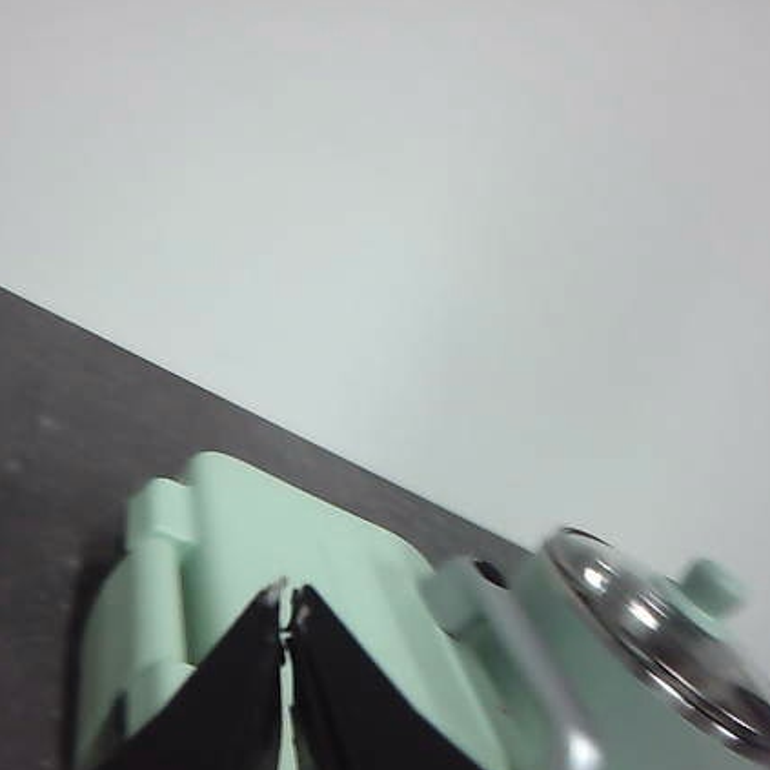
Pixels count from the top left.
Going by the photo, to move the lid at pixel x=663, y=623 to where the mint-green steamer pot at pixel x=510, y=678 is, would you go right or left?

left

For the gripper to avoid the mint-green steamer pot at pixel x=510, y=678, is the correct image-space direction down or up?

up

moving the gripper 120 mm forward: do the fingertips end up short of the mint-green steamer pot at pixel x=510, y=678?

yes

